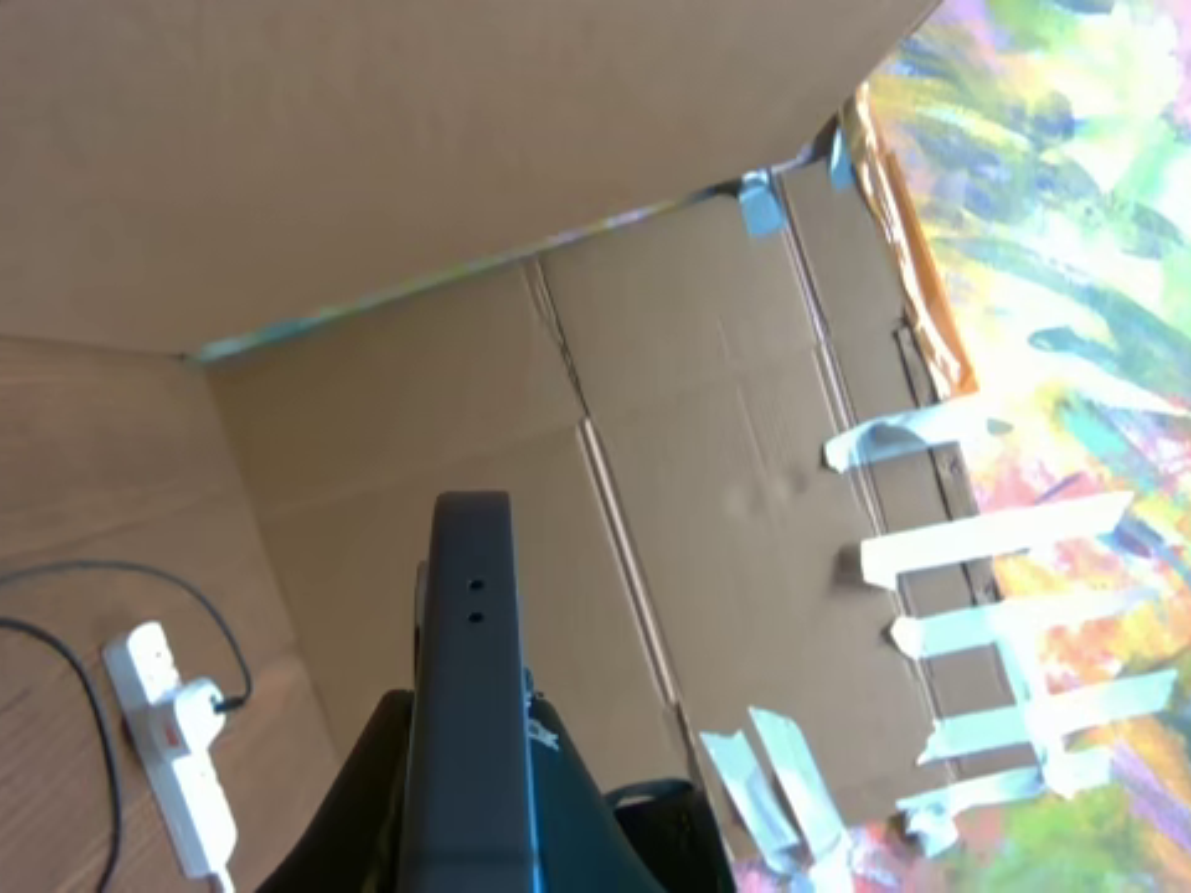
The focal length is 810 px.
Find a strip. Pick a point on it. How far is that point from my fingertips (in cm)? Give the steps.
Where the fingertips would meet: at (472, 733), depth ≈ 9.5 cm
Strip: at (1006, 532), depth ≈ 98.7 cm
Forward = object depth − fingertip depth = 98.7 − 9.5 = 89.2 cm
Right of the fingertips ≈ 64.9 cm
Down from the fingertips ≈ 7.0 cm
Distance = √(forward² + right² + down²) = √(89.2² + 64.9² + 7.0²) = 110.5 cm
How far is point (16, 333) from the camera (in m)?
0.65
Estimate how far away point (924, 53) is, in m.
0.96
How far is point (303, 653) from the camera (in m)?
1.04
